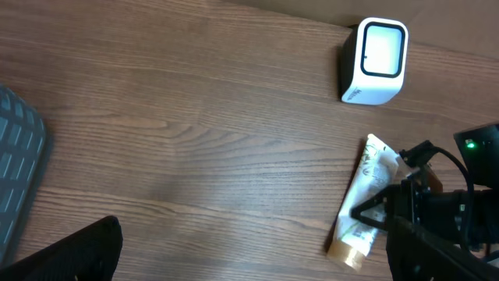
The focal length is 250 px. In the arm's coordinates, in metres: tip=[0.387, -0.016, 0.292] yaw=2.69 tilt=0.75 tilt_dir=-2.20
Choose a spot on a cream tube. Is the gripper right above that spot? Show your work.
Cream tube: at (354, 237)
Where the gripper would land: (217, 217)
Offset right in the picture ≈ 0.201 m
Offset up in the picture ≈ -0.028 m
Picture right, in the arm's axes = (cos(yaw), sin(yaw)) = (cos(2.69), sin(2.69)) = (-0.900, 0.436)
Picture up, in the arm's axes = (-sin(yaw), cos(yaw)) = (-0.436, -0.900)
Move = offset right · picture right + offset up · picture up = 0.201 · (-0.900, 0.436) + (-0.028) · (-0.436, -0.900) = (-0.169, 0.113) m
New position = tip + move = (0.387, -0.016) + (-0.169, 0.113) = (0.218, 0.097) m
Length of the move = √((-0.169)² + 0.113²) = 0.203 m
Lined up (within 0.02 m)? 0.203 ≥ 0.02, so no
